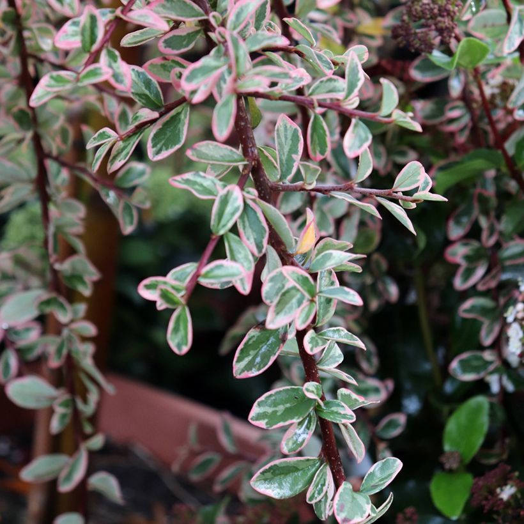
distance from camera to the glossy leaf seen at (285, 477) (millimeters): 271
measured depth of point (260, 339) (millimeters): 265
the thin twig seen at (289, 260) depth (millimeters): 259
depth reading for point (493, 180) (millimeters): 405
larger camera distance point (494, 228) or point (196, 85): point (494, 228)
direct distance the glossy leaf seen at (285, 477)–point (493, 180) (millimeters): 192
